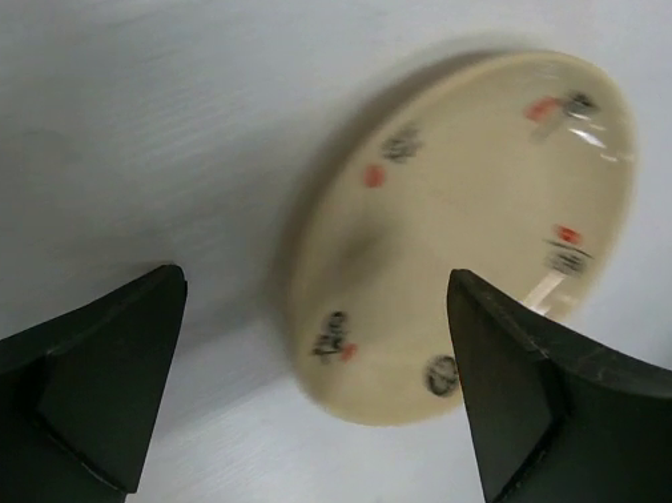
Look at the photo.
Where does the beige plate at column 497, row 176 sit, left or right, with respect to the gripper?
Right!
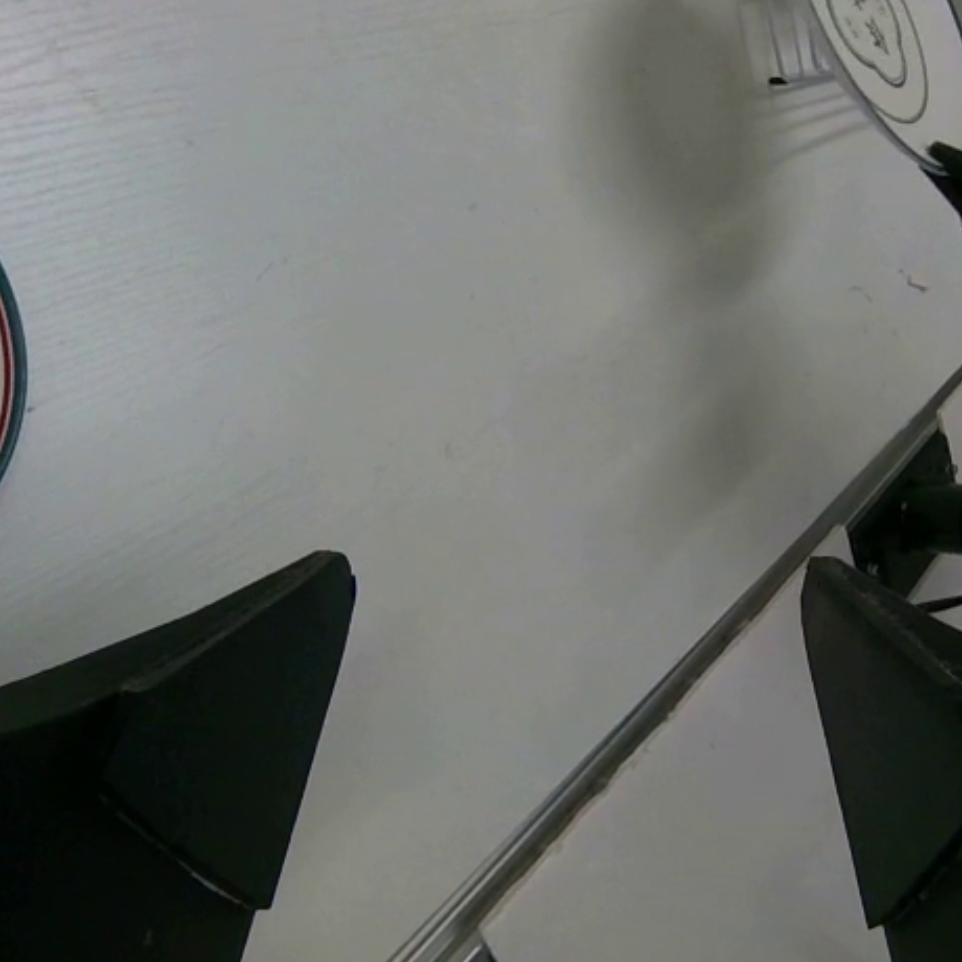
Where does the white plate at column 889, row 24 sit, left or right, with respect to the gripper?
Right!
